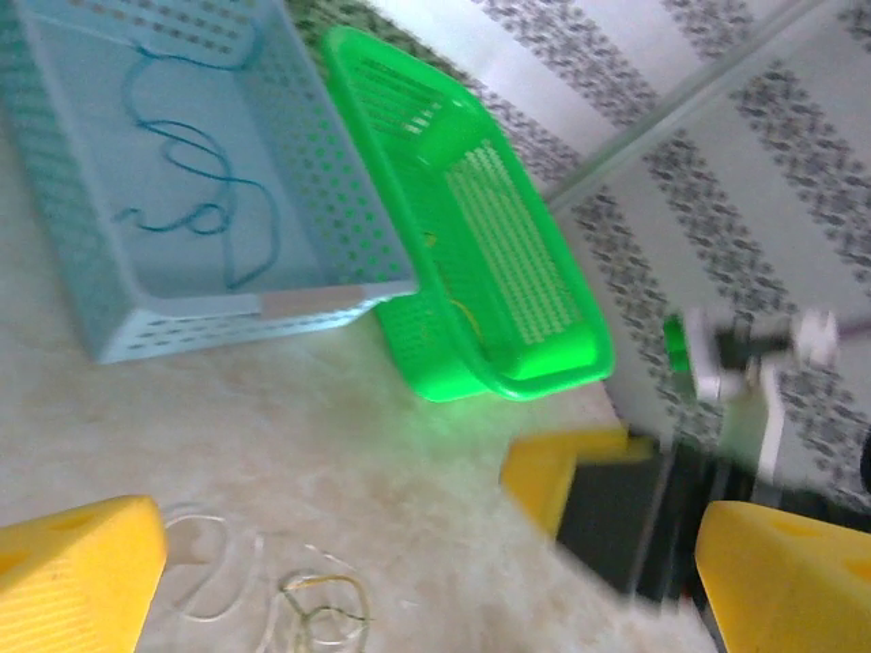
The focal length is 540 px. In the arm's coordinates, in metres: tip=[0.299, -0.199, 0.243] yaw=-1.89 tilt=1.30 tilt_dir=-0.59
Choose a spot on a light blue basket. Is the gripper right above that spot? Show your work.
Light blue basket: pixel (113, 271)
Where the gripper would land: below the picture
Error right in the picture ≈ -0.058 m
Error up in the picture ≈ 0.145 m
Picture right, in the arm's axes = (cos(yaw), sin(yaw)) = (cos(-1.89), sin(-1.89)) = (-0.314, -0.949)
Picture up, in the arm's axes = (-sin(yaw), cos(yaw)) = (0.949, -0.314)
Move = error right × picture right + error up × picture up = -0.058 × (-0.314, -0.949) + 0.145 × (0.949, -0.314) = (0.156, 0.010) m
Target = tip + move = (0.299, -0.199) + (0.156, 0.010) = (0.455, -0.189) m
Length of the move = √(0.156² + 0.010²) = 0.156 m
Lined up (within 0.02 m)? 0.156 ≥ 0.02, so no
